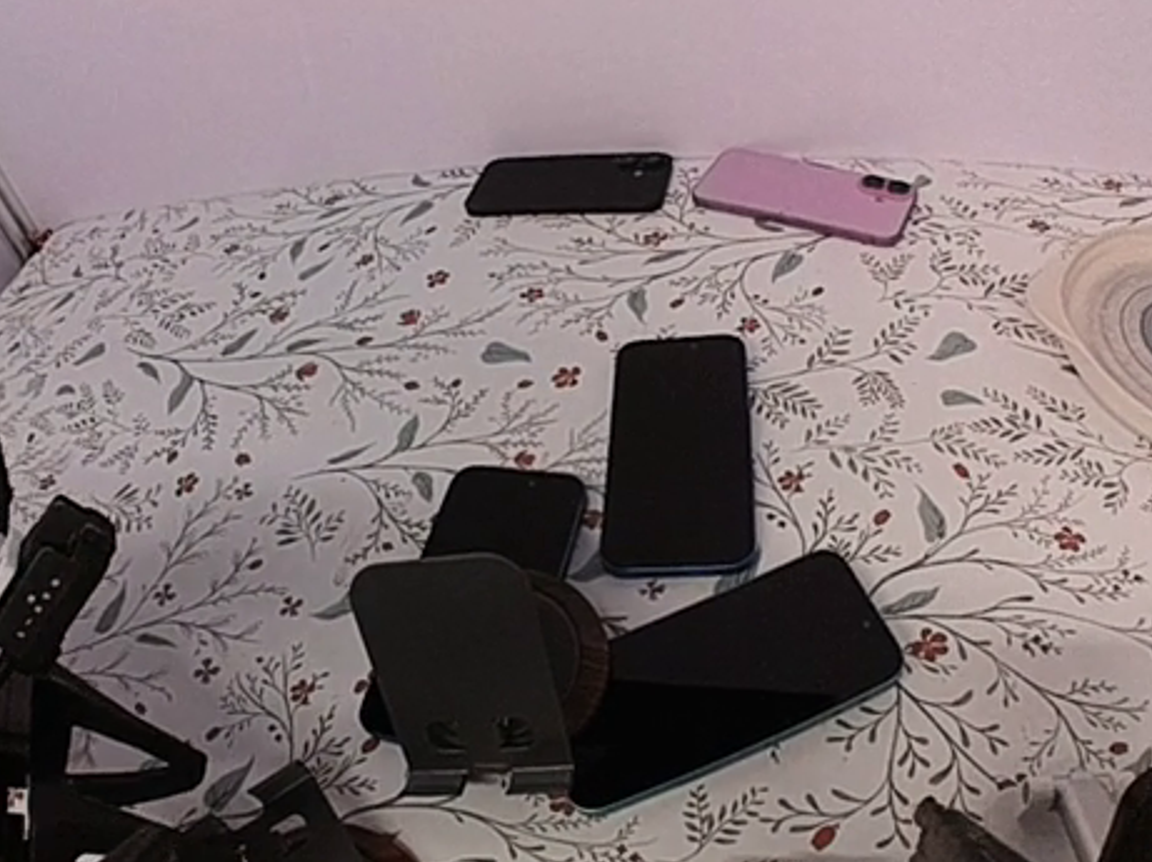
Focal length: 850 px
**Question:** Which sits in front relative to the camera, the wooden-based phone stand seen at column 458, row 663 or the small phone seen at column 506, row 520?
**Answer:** Pretty sure it's the wooden-based phone stand.

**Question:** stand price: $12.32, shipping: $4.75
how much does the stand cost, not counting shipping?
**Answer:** the stand costs $12.32.

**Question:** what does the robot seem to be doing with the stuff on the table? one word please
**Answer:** sorting

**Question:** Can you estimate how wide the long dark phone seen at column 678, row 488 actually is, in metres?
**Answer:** It's about 0.069m across.

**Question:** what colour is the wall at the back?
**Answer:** pale pinkish white

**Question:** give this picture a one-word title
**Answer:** phones

